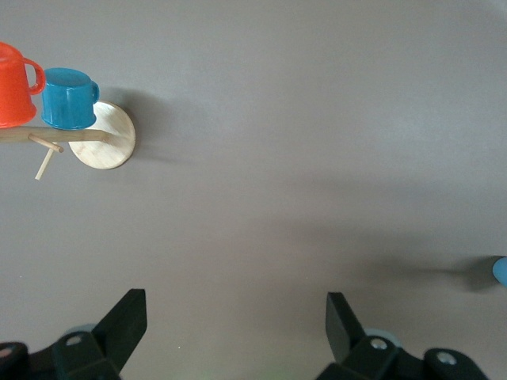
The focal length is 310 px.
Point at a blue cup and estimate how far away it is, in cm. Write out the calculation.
Pixel: (69, 94)
Opposite edges: (66, 129), (73, 70)
Size in the image = √((73 − 66)² + (129 − 70)²) = 59 px
Physical size ≈ 8.8 cm
Distance = focal length × physical size ÷ size in the image = 310 × 8.8 ÷ 59 = 46.2 cm
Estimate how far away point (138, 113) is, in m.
0.592
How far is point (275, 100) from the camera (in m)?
0.584
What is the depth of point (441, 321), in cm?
66.0
